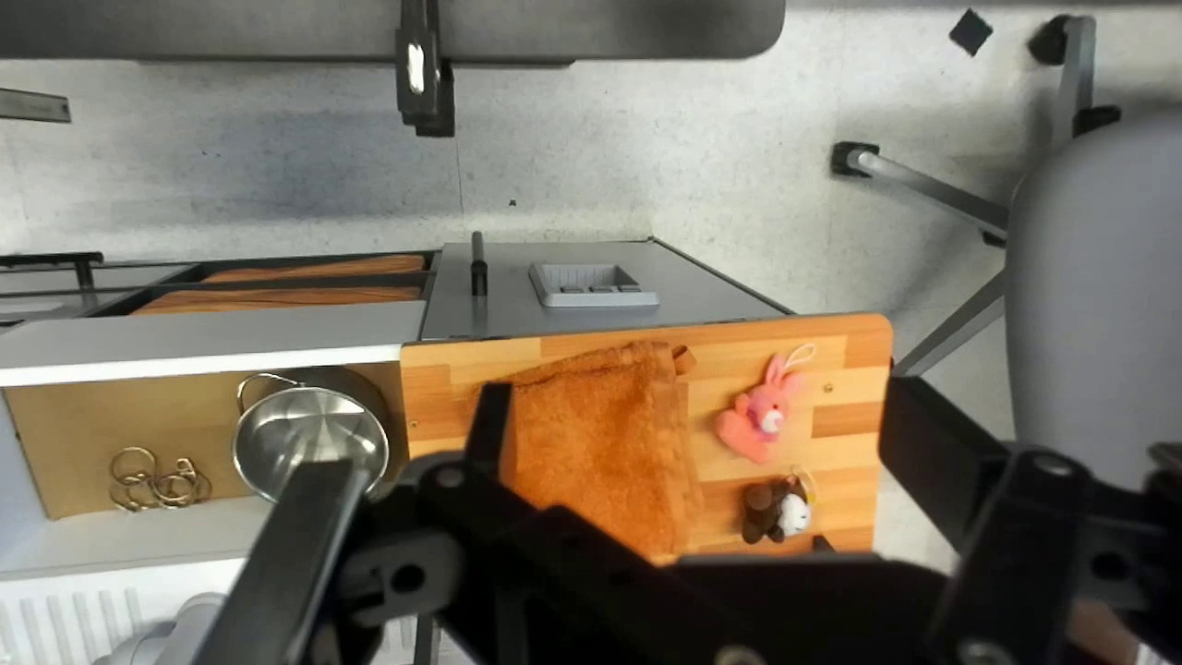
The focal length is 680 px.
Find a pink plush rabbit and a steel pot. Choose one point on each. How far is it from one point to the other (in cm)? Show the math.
Pink plush rabbit: pixel (749, 423), depth ≈ 54.4 cm
Steel pot: pixel (318, 418), depth ≈ 56.3 cm
Gap in the image plane ≈ 35.4 cm
Depth gap = 56.3 − 54.4 = 1.9 cm
Distance = √(gap in the image plane² + depth gap²) = √(35.4² + 1.9²) = 35.5 cm
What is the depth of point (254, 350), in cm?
50.6
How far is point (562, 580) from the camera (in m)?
0.083
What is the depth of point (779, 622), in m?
0.083
